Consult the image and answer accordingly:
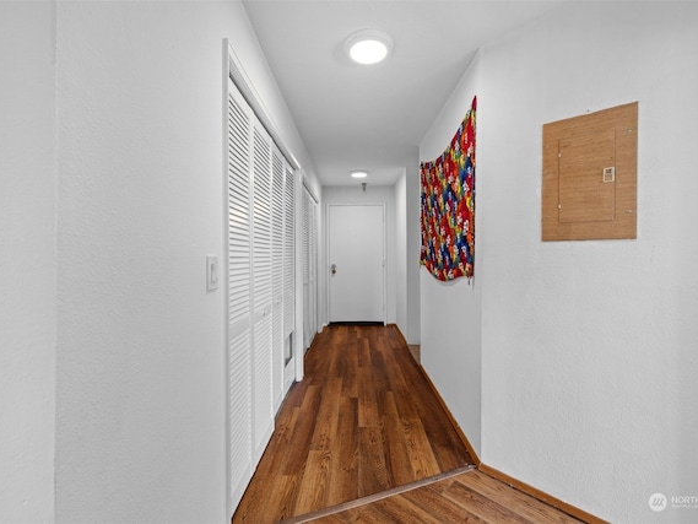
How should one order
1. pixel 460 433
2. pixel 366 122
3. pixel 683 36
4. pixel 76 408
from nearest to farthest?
1. pixel 76 408
2. pixel 683 36
3. pixel 460 433
4. pixel 366 122

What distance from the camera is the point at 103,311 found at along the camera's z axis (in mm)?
676

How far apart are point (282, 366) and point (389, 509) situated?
4.09ft

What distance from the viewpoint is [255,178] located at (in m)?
1.88

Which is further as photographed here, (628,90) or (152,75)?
(628,90)

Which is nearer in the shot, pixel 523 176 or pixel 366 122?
pixel 523 176

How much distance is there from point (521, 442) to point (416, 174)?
3.26 metres

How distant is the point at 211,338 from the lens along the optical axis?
4.02 ft

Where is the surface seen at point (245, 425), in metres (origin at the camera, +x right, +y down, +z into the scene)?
(-0.49, 0.78, 1.67)

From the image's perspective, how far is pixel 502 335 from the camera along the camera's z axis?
1.75m

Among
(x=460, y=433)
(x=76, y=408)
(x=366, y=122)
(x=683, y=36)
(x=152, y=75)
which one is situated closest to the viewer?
(x=76, y=408)

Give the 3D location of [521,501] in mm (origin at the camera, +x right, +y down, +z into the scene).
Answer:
(789, 1092, 1600)

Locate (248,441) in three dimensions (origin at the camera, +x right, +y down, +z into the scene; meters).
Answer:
(-0.49, 0.87, 1.69)

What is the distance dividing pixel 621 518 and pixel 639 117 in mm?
1590

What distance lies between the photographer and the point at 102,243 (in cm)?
67

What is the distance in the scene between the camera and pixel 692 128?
1253 millimetres

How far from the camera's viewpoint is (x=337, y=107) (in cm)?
260

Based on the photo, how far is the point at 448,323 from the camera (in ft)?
8.16

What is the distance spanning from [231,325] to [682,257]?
1.75 meters

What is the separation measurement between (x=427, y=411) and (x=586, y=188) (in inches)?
69.9

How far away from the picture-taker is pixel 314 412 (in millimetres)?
2464

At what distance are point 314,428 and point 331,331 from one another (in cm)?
292

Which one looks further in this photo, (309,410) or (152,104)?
(309,410)
